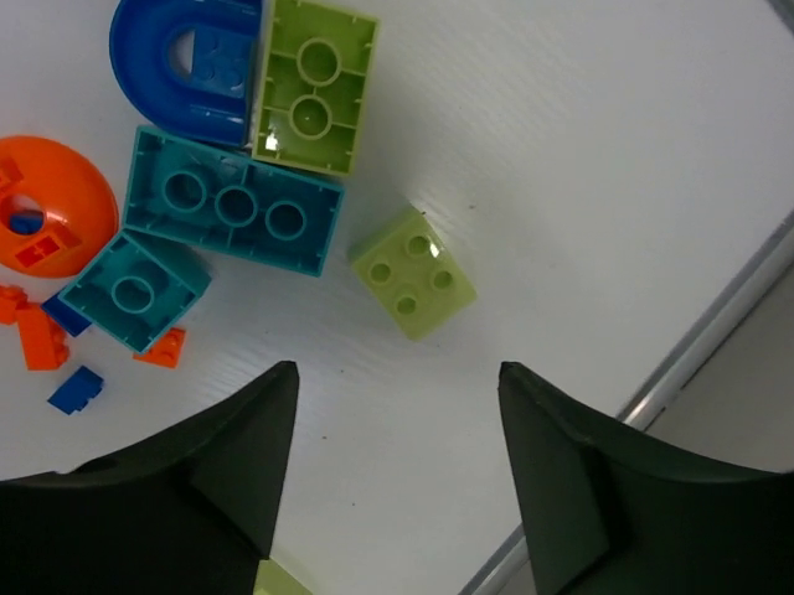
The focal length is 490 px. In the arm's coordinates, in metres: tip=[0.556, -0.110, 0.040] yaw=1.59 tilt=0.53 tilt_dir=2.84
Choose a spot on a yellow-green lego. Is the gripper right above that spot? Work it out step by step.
Yellow-green lego: at (403, 263)
Spot straight below the gripper: (374, 311)
Gap right in the image ~ 0.009 m
Gap up in the image ~ 0.025 m
Image right, in the arm's axes = (cos(yaw), sin(yaw)) = (cos(1.59), sin(1.59)) = (-0.019, 1.000)
Image up, in the arm's axes = (-sin(yaw), cos(yaw)) = (-1.000, -0.019)
Move = gap right * image right + gap up * image up = 0.009 * (-0.019, 1.000) + 0.025 * (-1.000, -0.019) = (-0.025, 0.009) m
New position = tip + move = (0.556, -0.110) + (-0.025, 0.009) = (0.531, -0.101) m
Distance to move = sqrt((-0.025)**2 + 0.009**2) = 0.027 m
Lined up (within 0.02 m)? 0.027 >= 0.02, so no
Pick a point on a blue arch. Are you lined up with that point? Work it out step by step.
Blue arch: at (202, 104)
Spot straight below the gripper: (374, 311)
Gap right in the image ~ -0.053 m
Gap up in the image ~ 0.078 m
Image right, in the arm's axes = (cos(yaw), sin(yaw)) = (cos(1.59), sin(1.59)) = (-0.019, 1.000)
Image up, in the arm's axes = (-sin(yaw), cos(yaw)) = (-1.000, -0.019)
Move = gap right * image right + gap up * image up = -0.053 * (-0.019, 1.000) + 0.078 * (-1.000, -0.019) = (-0.077, -0.054) m
New position = tip + move = (0.556, -0.110) + (-0.077, -0.054) = (0.479, -0.164) m
Distance to move = sqrt((-0.077)**2 + (-0.054)**2) = 0.094 m
Lined up (within 0.02 m)? 0.094 >= 0.02, so no
